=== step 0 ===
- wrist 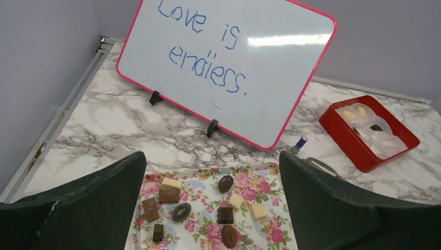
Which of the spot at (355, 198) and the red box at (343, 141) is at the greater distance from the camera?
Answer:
the red box at (343, 141)
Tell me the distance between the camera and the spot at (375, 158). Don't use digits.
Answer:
fifty centimetres
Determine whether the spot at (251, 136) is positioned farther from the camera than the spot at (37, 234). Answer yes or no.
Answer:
yes
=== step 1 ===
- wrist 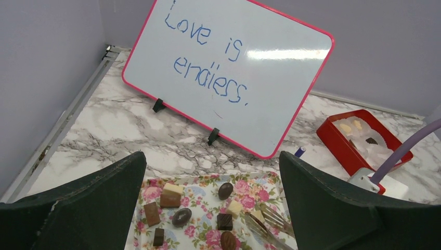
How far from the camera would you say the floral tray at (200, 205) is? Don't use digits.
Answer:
forty-two centimetres
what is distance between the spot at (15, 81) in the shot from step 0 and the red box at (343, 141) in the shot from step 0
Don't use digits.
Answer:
seventy centimetres
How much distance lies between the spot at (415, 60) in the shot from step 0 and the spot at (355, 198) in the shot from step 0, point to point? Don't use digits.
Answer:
eighty-nine centimetres
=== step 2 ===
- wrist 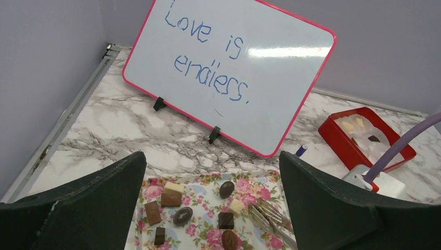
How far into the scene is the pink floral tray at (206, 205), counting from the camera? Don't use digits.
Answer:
forty-two centimetres
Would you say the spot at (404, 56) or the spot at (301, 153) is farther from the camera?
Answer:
the spot at (404, 56)
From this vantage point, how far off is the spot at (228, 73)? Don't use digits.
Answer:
fifty centimetres
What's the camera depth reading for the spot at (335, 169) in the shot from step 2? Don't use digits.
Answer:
fifty-six centimetres
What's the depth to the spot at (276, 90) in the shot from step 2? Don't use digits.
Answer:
forty-eight centimetres
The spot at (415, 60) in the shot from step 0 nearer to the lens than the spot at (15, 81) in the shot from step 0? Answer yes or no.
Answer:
no
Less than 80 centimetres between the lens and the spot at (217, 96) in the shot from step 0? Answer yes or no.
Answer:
yes
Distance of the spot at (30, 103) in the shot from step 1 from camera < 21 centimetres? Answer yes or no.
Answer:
no
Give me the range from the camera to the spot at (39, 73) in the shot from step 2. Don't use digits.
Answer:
forty-three centimetres
